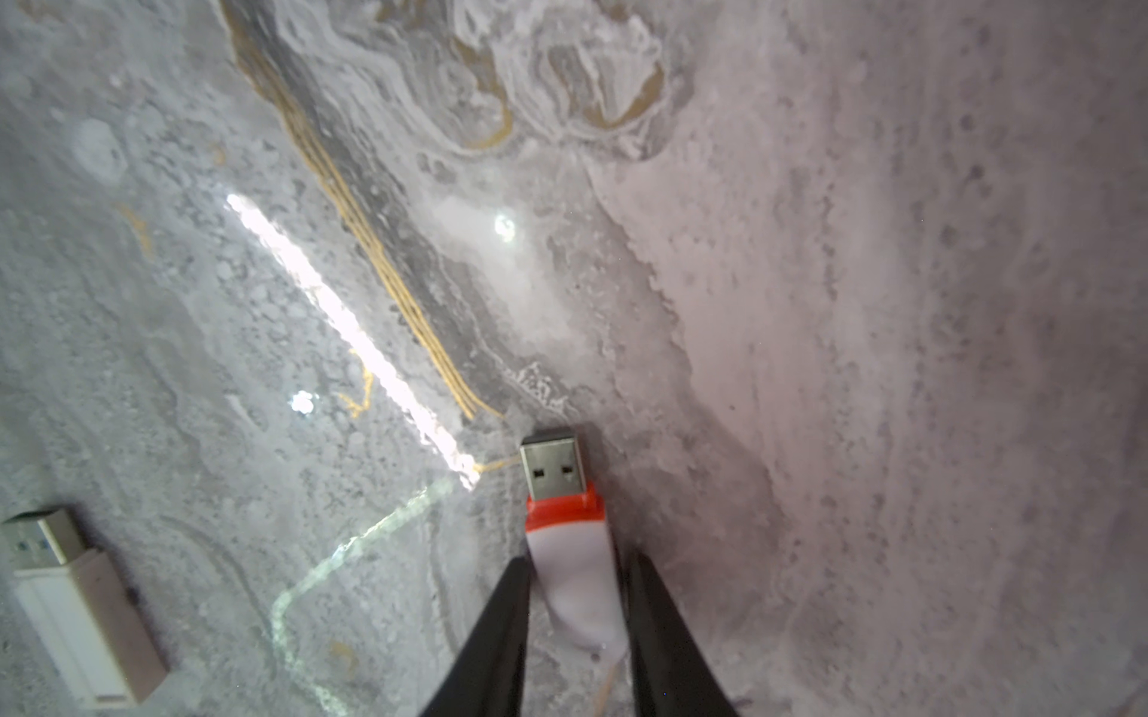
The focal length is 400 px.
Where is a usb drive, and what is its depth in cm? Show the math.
Pixel: (568, 531)
Opposite edges: (531, 557), (612, 540)
Span in the image = √((612 − 531)² + (557 − 540)²) = 83 px
Physical span ≈ 1.8 cm
Distance = focal length × physical span / span in the image = 400 × 1.8 / 83 = 8.7 cm
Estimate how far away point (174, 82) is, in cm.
7.4
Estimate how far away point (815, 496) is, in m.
0.089
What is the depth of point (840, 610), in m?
0.097
